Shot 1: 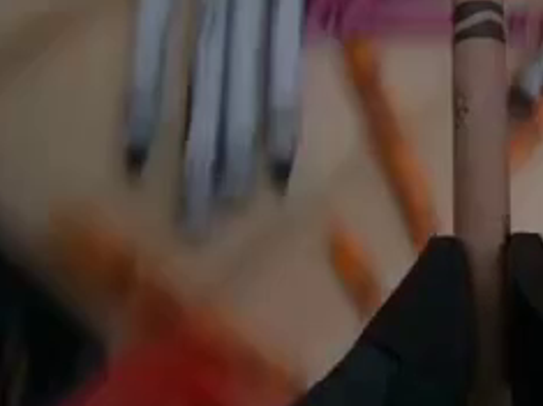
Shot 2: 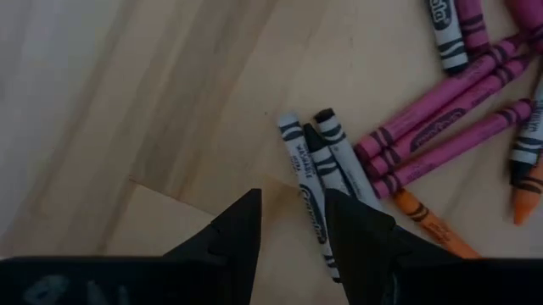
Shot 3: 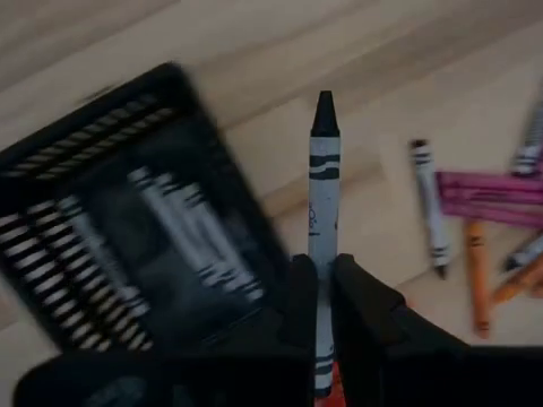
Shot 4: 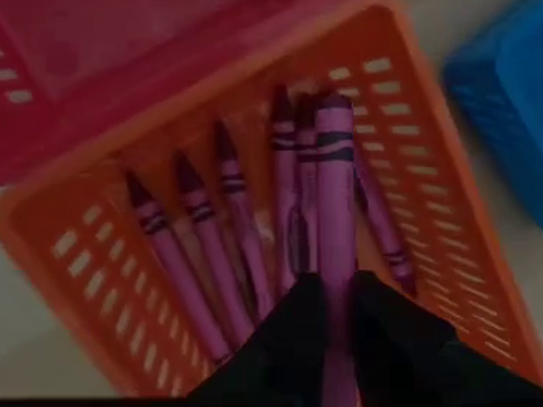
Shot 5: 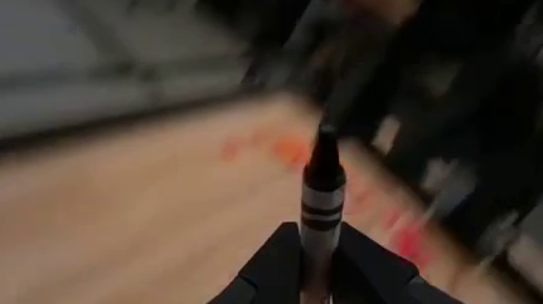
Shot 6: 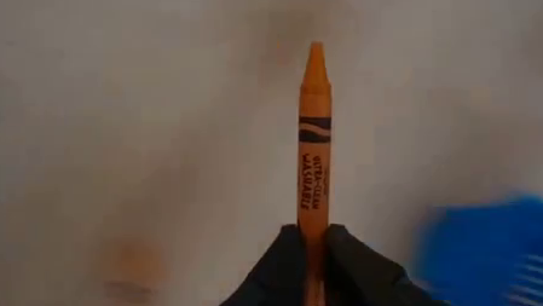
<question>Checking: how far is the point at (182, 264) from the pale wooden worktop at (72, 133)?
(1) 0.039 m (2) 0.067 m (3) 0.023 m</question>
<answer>(2) 0.067 m</answer>
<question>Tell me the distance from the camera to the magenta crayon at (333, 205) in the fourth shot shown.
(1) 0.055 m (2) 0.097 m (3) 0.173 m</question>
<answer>(2) 0.097 m</answer>
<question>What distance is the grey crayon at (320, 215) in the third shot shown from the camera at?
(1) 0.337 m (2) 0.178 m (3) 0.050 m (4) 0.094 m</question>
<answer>(4) 0.094 m</answer>
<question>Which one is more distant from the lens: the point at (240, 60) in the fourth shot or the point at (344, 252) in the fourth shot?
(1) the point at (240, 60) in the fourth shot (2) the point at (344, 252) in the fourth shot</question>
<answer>(1) the point at (240, 60) in the fourth shot</answer>
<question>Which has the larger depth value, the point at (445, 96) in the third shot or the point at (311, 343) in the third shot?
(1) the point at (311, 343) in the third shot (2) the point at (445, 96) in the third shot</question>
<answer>(2) the point at (445, 96) in the third shot</answer>
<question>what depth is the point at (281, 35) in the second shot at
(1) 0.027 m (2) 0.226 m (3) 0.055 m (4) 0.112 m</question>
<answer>(4) 0.112 m</answer>
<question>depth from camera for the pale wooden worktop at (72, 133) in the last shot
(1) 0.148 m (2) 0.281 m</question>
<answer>(1) 0.148 m</answer>
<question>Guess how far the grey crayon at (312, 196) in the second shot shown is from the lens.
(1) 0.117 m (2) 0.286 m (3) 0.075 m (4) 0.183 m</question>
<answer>(1) 0.117 m</answer>
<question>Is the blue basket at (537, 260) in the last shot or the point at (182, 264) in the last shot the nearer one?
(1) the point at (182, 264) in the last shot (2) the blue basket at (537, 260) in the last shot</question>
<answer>(1) the point at (182, 264) in the last shot</answer>
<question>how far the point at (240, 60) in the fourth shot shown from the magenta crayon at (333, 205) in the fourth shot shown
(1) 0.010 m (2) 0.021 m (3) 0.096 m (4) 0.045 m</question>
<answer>(4) 0.045 m</answer>
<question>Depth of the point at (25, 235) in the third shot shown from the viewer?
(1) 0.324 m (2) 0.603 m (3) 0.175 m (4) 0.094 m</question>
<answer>(3) 0.175 m</answer>
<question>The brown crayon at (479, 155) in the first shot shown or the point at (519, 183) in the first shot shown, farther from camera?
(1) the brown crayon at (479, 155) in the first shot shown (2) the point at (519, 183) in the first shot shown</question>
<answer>(2) the point at (519, 183) in the first shot shown</answer>
